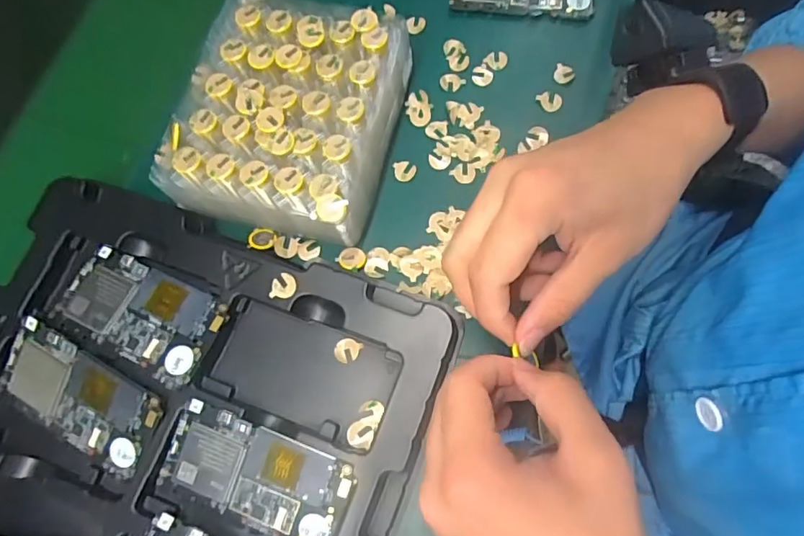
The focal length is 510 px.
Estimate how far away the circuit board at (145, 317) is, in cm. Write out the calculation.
Endpoints: (54, 292), (195, 369)
True size: about 11.4 cm
Size in the image = sqrt((195 - 54)^2 + (369 - 292)^2) = 161 px
Depth = focal length * true size / size in the image = 510 * 11.4 / 161 = 36.1 cm
